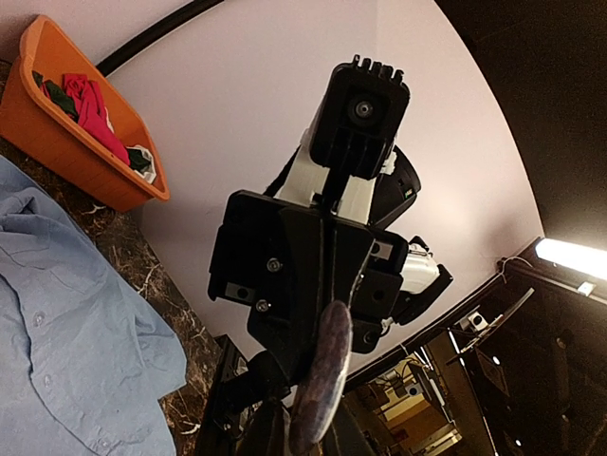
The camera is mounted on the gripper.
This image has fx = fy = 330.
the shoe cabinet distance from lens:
not in the image
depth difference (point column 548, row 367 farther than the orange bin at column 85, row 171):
98 inches
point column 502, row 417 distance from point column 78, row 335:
231 inches
